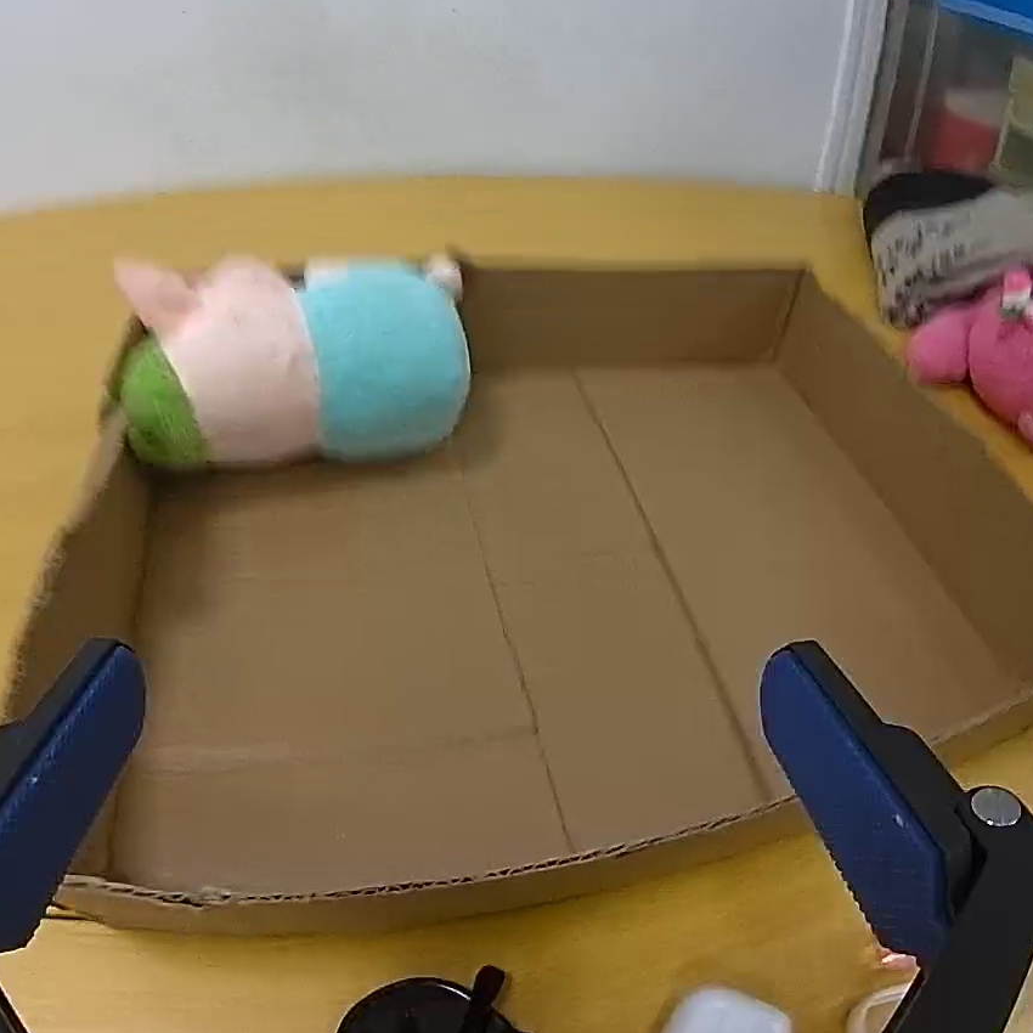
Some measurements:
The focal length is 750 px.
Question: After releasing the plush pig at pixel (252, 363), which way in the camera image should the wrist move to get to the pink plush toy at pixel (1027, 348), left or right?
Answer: right

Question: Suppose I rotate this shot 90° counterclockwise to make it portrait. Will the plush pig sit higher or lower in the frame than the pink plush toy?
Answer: lower

